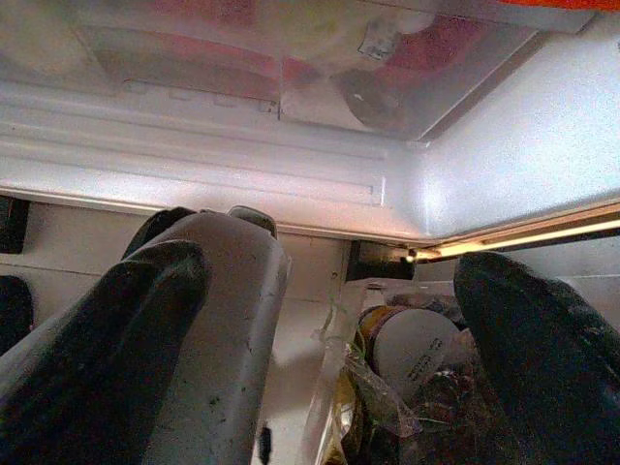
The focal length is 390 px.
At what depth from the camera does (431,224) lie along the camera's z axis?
462 mm

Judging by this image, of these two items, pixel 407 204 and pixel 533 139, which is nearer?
pixel 533 139

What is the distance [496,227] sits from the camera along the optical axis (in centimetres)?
33.2

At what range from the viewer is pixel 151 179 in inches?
17.97

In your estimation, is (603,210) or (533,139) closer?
(603,210)

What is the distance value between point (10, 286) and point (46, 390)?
0.59 meters

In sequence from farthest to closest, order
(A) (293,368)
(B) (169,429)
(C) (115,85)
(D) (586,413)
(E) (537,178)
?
(A) (293,368) > (C) (115,85) > (E) (537,178) > (B) (169,429) > (D) (586,413)

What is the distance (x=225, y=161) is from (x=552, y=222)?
1.116ft

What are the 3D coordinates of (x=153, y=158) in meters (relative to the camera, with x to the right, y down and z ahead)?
(-0.183, -0.082, 0.457)

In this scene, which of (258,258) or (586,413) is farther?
(258,258)

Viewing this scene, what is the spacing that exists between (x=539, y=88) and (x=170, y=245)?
0.29 m

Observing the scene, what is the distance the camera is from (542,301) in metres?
0.07

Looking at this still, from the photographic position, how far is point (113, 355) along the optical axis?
61mm

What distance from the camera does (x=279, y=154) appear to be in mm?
470

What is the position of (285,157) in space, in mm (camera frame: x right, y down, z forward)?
(-30, -86, 470)

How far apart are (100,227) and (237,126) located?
25.0 centimetres

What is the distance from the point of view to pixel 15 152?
1.465 ft

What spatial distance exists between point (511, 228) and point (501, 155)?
6.2cm

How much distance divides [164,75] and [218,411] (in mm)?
414

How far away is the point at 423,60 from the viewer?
33.1 centimetres

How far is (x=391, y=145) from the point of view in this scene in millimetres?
478

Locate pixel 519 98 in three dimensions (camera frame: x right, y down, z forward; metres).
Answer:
(0.159, -0.100, 0.297)

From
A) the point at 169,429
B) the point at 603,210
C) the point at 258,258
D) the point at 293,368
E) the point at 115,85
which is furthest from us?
the point at 293,368
